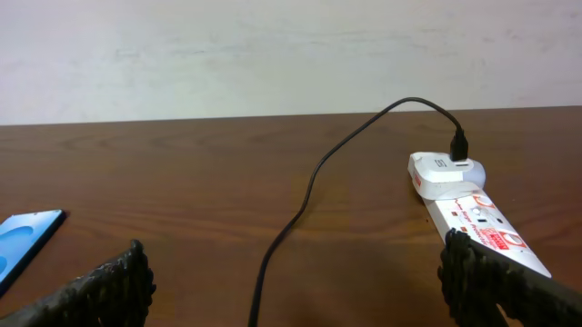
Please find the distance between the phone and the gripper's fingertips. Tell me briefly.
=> approx 42.0 cm
